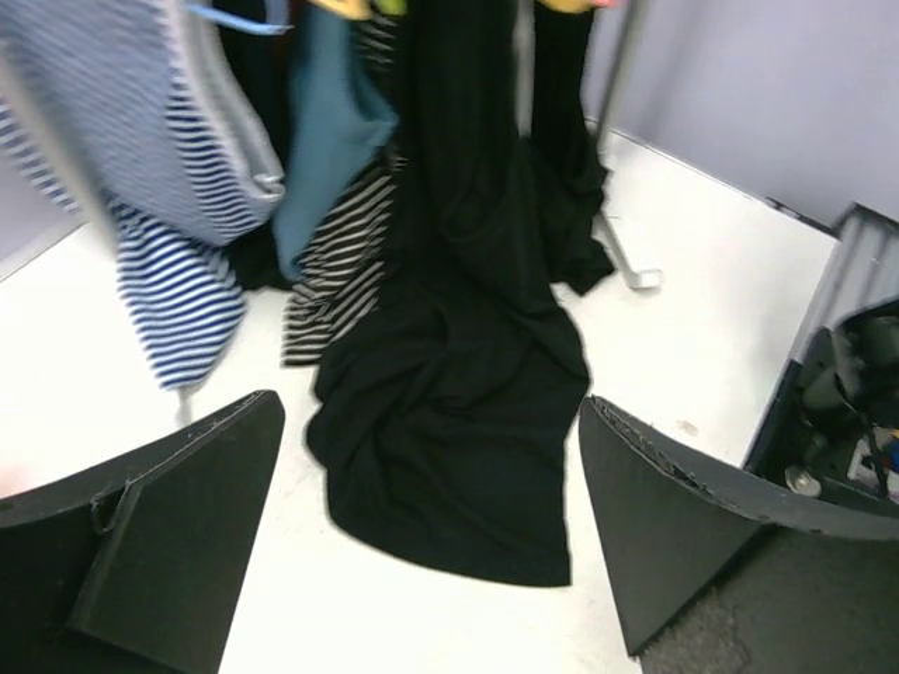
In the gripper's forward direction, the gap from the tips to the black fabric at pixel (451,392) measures 0.189 metres.
